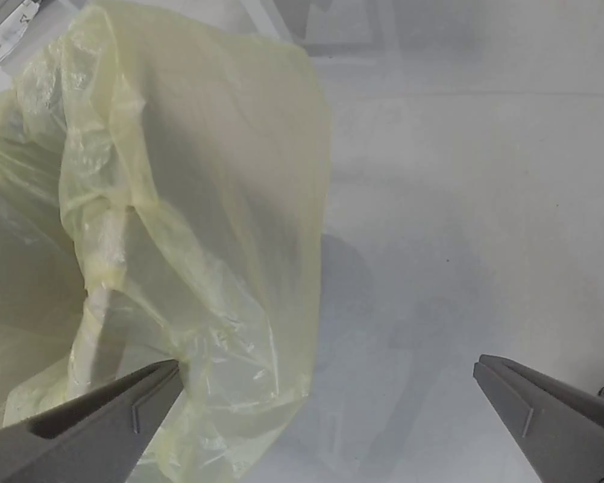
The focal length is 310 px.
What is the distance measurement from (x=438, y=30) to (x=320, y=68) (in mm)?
164

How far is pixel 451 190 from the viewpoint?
28.1cm

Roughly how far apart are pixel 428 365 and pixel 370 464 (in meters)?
0.11

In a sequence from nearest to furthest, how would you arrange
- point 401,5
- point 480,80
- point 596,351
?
1. point 596,351
2. point 480,80
3. point 401,5

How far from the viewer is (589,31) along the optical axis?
0.24 meters

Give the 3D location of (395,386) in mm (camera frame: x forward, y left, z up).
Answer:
(265, -83, -133)

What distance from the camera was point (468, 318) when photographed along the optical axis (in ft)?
0.83

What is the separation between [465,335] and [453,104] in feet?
0.79

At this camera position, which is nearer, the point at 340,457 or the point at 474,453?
the point at 474,453

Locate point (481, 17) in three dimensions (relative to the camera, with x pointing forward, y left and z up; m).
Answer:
(0.301, -0.230, 0.287)

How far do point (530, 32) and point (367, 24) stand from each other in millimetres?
218

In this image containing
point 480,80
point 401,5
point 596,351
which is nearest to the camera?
point 596,351

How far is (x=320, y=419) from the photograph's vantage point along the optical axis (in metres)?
0.28

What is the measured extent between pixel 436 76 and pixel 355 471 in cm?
42.5

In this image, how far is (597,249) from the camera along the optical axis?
0.22m

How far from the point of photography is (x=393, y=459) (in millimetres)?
248

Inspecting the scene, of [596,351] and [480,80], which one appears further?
[480,80]

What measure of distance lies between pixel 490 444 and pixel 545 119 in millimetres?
324

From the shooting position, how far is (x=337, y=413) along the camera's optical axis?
0.909ft

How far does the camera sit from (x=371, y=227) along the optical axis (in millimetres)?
304

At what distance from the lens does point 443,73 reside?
30.6 cm

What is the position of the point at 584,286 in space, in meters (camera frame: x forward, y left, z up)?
(0.217, -0.253, -0.047)
